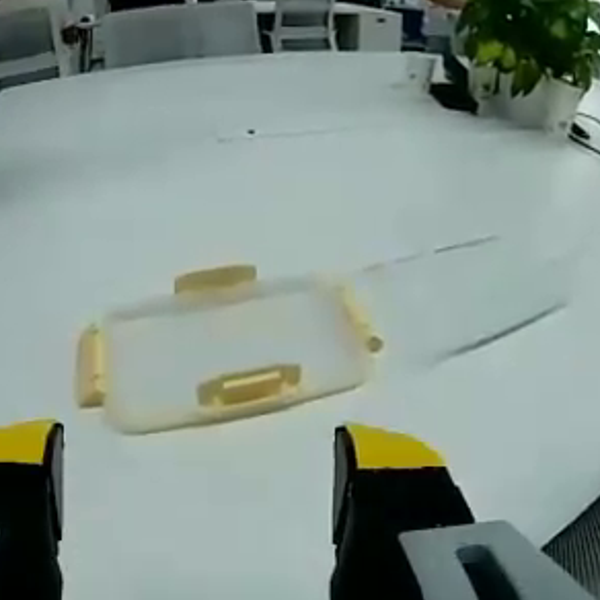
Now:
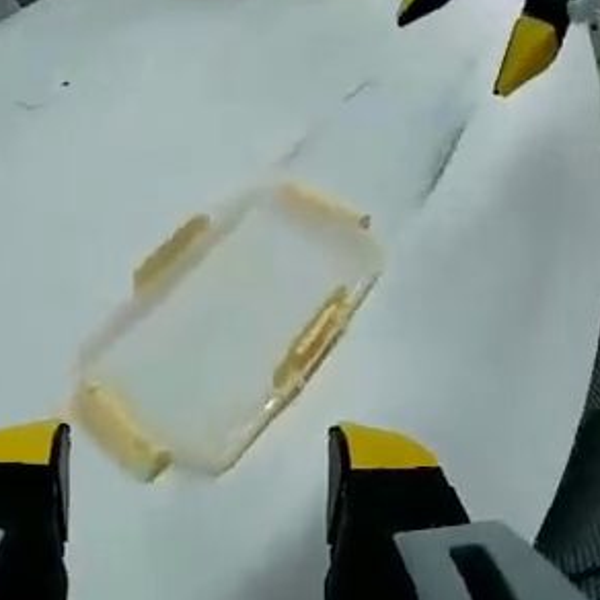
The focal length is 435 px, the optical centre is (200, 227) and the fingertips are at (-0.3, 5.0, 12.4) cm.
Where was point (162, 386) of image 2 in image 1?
[139, 359]
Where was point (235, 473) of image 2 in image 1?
[141, 441]
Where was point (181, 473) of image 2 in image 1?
[103, 416]
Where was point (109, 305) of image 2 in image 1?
[150, 292]
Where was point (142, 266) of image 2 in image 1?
[184, 276]
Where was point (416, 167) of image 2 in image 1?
[464, 329]
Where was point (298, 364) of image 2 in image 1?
[225, 399]
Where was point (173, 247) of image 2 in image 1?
[216, 278]
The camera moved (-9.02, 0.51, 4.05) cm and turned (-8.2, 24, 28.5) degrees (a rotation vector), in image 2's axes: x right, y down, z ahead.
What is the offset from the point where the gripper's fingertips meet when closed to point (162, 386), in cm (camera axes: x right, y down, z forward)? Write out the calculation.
Match in image 1: (139, 359)
Lens distortion: small
Without the rotation = (139, 359) rotated by (8.2, -24, -28.5) degrees = (11, 368)
Shift in x = 11 − 162 = -151 px
Pixels from centre = 11 − 200 = -189 px
Depth = (focal length × move right − pixels from centre × move ahead) ÷ shift = (435 × (-9.02) − (-189) × 4.05) ÷ (-151) = (-3923.7 − (-765.45)) ÷ (-151) = -3158.25 ÷ (-151) = 20.9 cm
Right of the camera ≈ -1.9 cm
Down from the camera ≈ 8.0 cm
From the fingertips = (right, down, depth) − fingertips = (-1.9, 8.0, 20.9) − (-0.3, 5.0, 12.4) = (-1.6, 3.0, 8.5) cm
Between the fingers? no
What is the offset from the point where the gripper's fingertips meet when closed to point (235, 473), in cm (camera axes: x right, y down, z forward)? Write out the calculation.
Match in image 1: (141, 441)
Lens distortion: noticeable, but triangulation still works here
Without the rotation = (141, 441) rotated by (8.2, -24, -28.5) degrees = (58, 434)
Shift in x = 58 − 235 = -177 px
Pixels from centre = 58 − 200 = -142 px
Depth = (focal length × move right − pixels from centre × move ahead) ÷ shift = (435 × (-9.02) − (-142) × 4.05) ÷ (-177) = (-3923.7 − (-575.1)) ÷ (-177) = -3348.6 ÷ (-177) = 18.9 cm
Right of the camera ≈ 1.7 cm
Down from the camera ≈ 12.1 cm
From the fingertips = (right, down, depth) − fingertips = (1.7, 12.1, 18.9) − (-0.3, 5.0, 12.4) = (2.0, 7.1, 6.5) cm
Between the fingers? no
